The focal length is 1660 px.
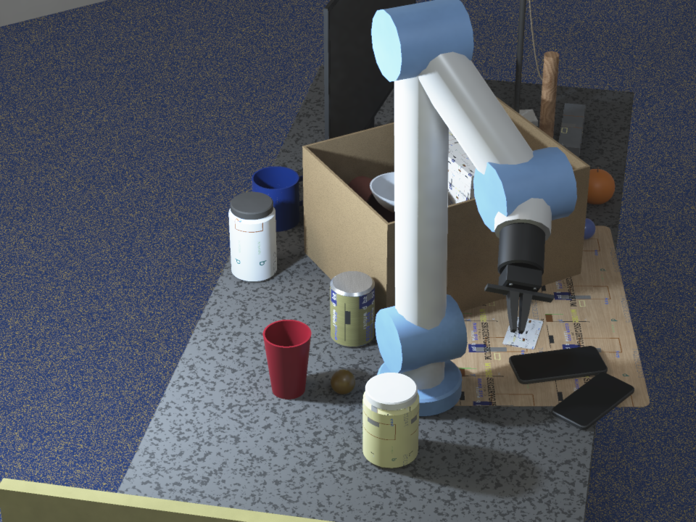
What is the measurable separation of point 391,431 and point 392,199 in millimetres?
541

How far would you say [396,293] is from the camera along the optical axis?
255.4 cm

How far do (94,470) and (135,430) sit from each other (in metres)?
0.153

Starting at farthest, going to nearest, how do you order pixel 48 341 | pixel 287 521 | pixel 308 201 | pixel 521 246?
pixel 48 341, pixel 308 201, pixel 521 246, pixel 287 521

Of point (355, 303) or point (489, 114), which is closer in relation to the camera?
point (489, 114)

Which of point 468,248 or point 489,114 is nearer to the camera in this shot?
point 489,114

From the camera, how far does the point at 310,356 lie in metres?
2.750

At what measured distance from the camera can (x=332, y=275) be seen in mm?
2933

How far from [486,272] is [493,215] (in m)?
0.496

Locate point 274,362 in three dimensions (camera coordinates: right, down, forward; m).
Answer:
(-0.116, 0.159, 2.610)

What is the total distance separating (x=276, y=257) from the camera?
2.946 meters

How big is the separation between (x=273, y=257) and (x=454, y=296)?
334mm

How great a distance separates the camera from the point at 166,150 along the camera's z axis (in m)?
4.629

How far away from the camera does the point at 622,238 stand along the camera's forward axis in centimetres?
423.8

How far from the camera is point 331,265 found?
2.924 meters

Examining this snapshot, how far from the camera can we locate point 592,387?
266.3 centimetres

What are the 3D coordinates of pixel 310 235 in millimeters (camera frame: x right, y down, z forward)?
(-67, -45, 2973)
